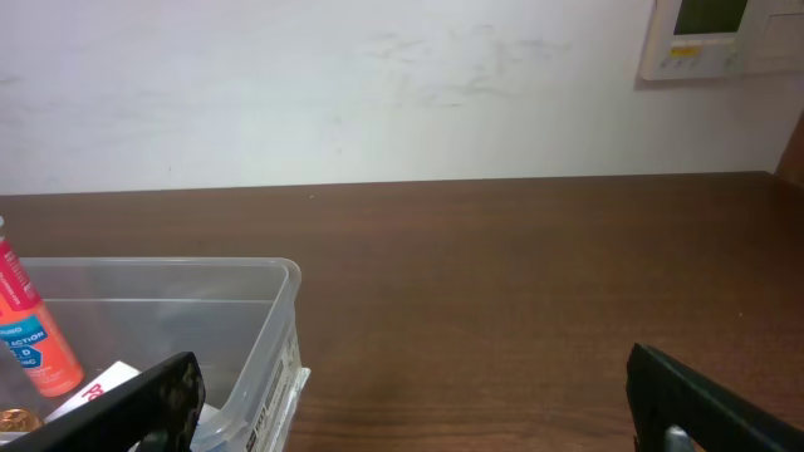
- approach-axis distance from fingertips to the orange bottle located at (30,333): 14.6 cm
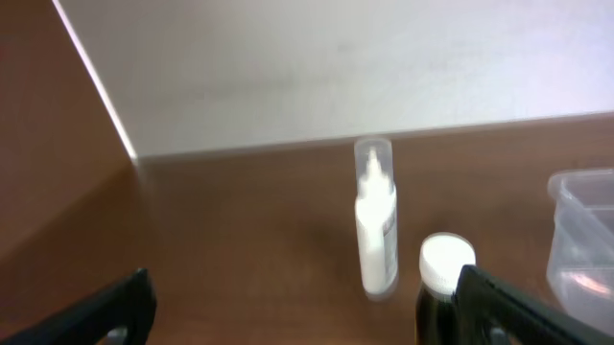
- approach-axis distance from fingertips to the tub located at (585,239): 10.0 cm
